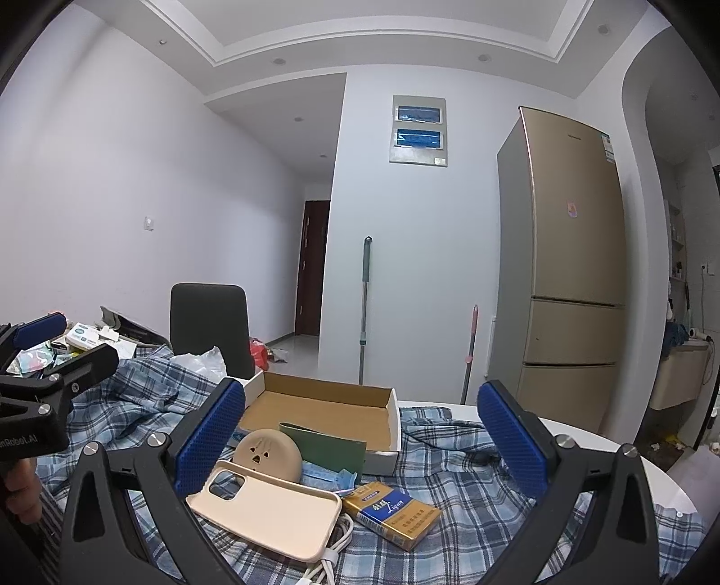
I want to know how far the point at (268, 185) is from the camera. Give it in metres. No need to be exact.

2.99 metres

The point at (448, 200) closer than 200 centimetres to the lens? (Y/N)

Y

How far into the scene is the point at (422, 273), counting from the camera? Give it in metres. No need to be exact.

1.40 metres

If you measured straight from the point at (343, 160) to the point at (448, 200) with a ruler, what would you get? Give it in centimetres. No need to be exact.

63 centimetres

